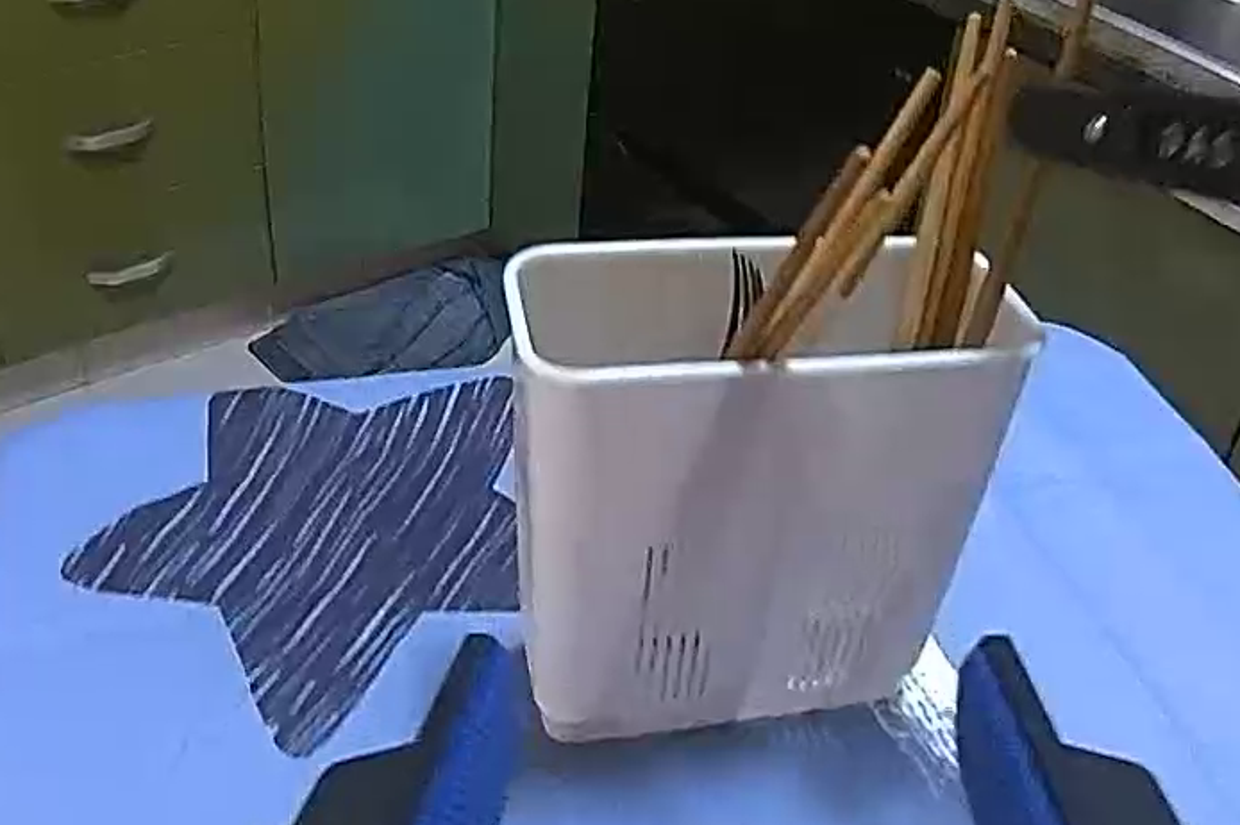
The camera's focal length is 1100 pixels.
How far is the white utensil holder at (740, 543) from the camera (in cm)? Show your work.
Actual size ≈ 13.6 cm
Edge pixels: (518, 494), (991, 471)
Size in the image = √((991 − 518)² + (494 − 471)²) = 474 px
Distance = focal length × actual size / size in the image = 1100 × 13.6 / 474 = 31.6 cm
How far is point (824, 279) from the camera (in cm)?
27.0
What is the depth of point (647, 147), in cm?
145.1
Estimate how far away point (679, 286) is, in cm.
31.6
